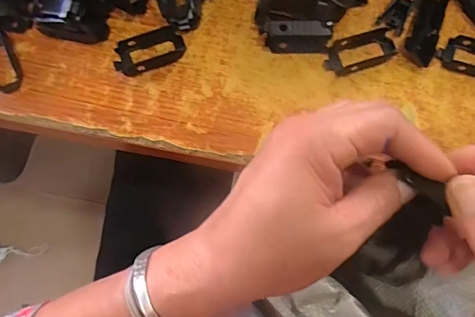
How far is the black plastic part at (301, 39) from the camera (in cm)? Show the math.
Endpoints: (260, 31), (332, 31)
True span ≈ 5.0 cm
Span in the image = 332 - 260 = 72 px
Focal length ≈ 400 px
Distance from the camera = focal length × true span / span in the image = 400 × 5.0 / 72 = 27.8 cm
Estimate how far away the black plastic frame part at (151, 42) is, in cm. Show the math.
Endpoints: (113, 63), (183, 40)
True span ≈ 5.3 cm
Span in the image = √((183 - 113)² + (63 - 40)²) = 74 px
Distance from the camera = focal length × true span / span in the image = 400 × 5.3 / 74 = 28.6 cm
